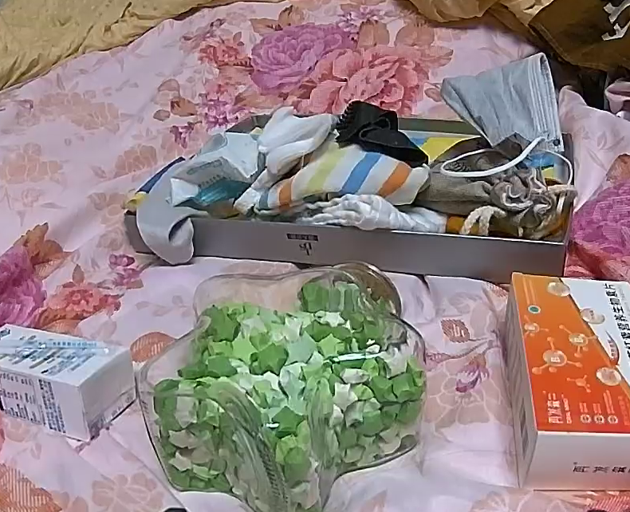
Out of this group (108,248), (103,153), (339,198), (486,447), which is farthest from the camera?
(103,153)

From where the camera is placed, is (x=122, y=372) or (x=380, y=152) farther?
(x=380, y=152)

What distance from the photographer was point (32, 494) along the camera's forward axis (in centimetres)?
24.9

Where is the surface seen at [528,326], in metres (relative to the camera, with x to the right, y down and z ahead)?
(0.112, 0.035, 0.297)

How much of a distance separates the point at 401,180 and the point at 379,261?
58mm

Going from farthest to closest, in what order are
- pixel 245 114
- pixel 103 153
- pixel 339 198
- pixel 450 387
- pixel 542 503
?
pixel 245 114 > pixel 103 153 > pixel 339 198 > pixel 450 387 > pixel 542 503

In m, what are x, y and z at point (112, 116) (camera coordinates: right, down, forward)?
(-0.239, -0.172, 0.663)

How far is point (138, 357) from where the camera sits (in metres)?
0.361

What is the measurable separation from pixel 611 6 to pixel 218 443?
2.177 ft

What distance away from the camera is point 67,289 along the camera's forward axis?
0.434m

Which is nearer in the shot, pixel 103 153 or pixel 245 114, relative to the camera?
pixel 103 153

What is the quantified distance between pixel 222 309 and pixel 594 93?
57.9 cm

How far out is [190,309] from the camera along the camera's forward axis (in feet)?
1.334

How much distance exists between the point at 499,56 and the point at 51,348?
63.2 centimetres

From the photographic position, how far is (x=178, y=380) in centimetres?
28.1

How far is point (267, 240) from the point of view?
0.439 metres

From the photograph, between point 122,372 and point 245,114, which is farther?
point 245,114

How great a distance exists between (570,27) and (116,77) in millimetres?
565

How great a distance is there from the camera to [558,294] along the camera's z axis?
1.046 ft

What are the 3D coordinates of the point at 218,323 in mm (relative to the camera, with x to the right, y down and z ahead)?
(-54, 36, 327)

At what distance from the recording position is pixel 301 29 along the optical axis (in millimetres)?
762

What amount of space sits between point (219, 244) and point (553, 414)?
28.9 centimetres

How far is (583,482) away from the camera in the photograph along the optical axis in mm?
242
